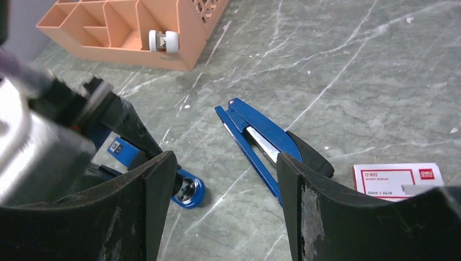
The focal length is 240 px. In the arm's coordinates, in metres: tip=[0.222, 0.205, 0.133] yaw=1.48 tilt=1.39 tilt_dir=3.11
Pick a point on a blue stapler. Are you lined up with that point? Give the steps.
Blue stapler: at (247, 124)
Where the gripper would land if it went straight down: (266, 201)
Error right in the picture: about -0.012 m
Error up in the picture: about 0.082 m
Picture right, in the arm's axes = (cos(yaw), sin(yaw)) = (cos(1.48), sin(1.48)) = (0.091, 0.996)
Picture up, in the arm's axes = (-sin(yaw), cos(yaw)) = (-0.996, 0.091)
Move = error right * picture right + error up * picture up = -0.012 * (0.091, 0.996) + 0.082 * (-0.996, 0.091) = (-0.083, -0.004) m
Target = tip + move = (0.222, 0.205) + (-0.083, -0.004) = (0.139, 0.201) m
Distance to move = sqrt((-0.083)^2 + (-0.004)^2) = 0.083 m
Lined up (within 0.02 m)? 0.083 >= 0.02, so no
